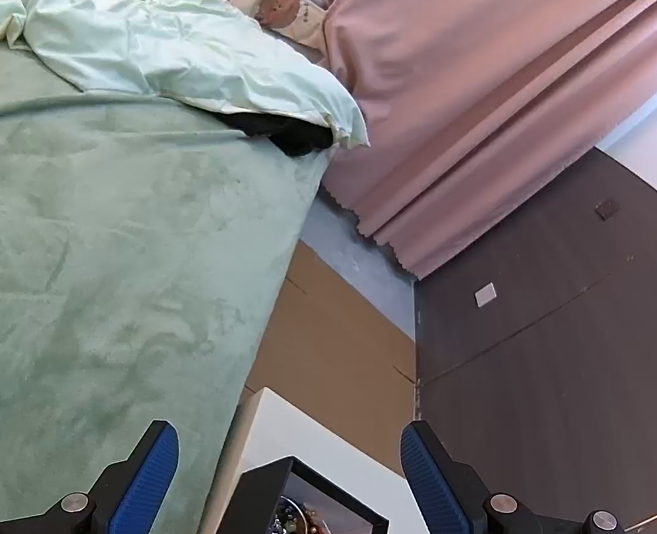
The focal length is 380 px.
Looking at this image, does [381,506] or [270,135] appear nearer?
[381,506]

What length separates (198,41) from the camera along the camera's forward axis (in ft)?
2.00

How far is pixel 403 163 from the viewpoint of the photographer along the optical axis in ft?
5.03

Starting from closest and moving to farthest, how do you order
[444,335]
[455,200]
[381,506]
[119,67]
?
[381,506] < [119,67] < [444,335] < [455,200]

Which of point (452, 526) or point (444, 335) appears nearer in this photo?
point (452, 526)

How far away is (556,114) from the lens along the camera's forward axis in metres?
1.26

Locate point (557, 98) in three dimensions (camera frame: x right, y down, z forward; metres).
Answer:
(0.915, -0.701, 1.216)

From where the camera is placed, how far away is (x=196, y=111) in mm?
509

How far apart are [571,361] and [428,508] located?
1.07m

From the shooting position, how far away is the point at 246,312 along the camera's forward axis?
358 mm

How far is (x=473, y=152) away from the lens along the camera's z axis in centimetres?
144.3

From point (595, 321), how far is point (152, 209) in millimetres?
1131

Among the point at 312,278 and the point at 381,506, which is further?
the point at 312,278

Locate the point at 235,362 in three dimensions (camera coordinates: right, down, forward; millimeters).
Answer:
(-78, 81, 310)

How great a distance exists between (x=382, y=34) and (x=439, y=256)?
1.00m

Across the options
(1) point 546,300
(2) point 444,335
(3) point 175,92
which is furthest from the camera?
(2) point 444,335

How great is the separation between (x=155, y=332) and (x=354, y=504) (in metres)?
0.20

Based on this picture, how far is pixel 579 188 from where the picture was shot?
1.32m

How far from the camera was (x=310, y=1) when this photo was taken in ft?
4.35

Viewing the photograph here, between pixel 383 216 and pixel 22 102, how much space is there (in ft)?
4.80

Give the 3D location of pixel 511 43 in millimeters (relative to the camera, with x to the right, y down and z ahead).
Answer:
(719, -887, 1170)

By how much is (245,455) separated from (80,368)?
136 mm

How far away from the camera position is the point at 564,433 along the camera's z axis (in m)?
0.77
